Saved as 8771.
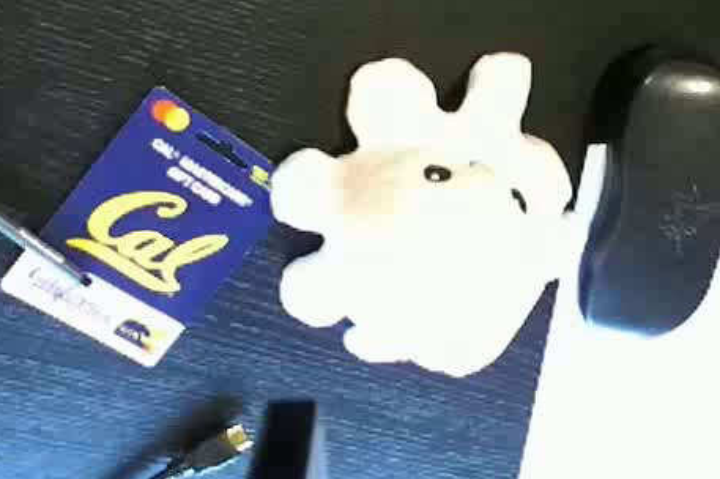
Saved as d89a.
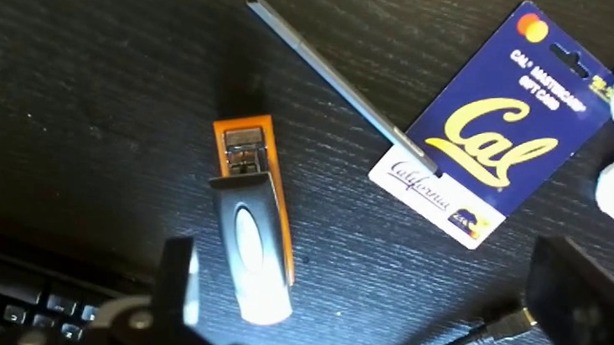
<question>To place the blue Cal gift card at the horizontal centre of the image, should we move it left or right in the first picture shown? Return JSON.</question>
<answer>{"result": "right"}</answer>
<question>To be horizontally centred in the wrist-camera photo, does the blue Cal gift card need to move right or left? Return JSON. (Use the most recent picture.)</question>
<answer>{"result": "left"}</answer>
